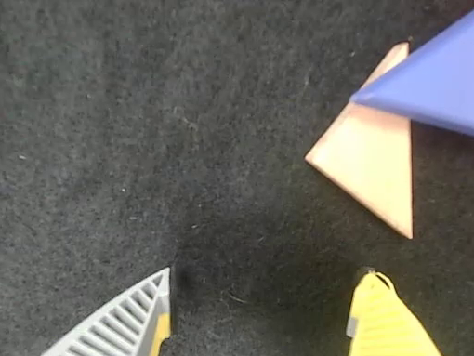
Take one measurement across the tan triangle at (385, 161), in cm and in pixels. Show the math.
True size ≈ 2.2 cm
Edge pixels: (357, 199), (409, 131)
Apparent size = √((409 − 357)² + (199 − 131)²) = 86 px
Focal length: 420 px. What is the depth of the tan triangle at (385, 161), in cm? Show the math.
Distance from the camera = focal length × true size ÷ apparent size = 420 × 2.2 ÷ 86 = 10.7 cm
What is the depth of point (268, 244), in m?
0.126
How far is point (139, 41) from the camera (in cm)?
11.0
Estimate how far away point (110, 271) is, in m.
0.130
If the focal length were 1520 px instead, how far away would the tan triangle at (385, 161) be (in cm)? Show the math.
Distance from the camera = focal length × true size ÷ apparent size = 1520 × 2.2 ÷ 86 = 38.9 cm
